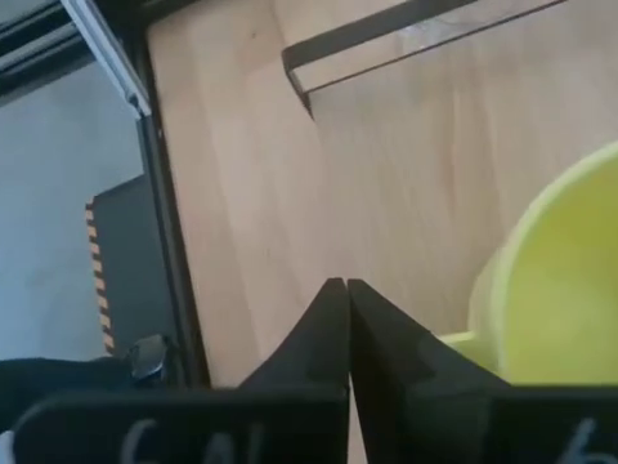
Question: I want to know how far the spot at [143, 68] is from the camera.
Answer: 44.8 cm

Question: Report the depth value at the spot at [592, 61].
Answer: 18.3 cm

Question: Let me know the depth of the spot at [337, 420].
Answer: 3.8 cm

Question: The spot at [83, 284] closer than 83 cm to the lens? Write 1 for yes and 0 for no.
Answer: 0

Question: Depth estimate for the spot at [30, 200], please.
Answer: 168.5 cm

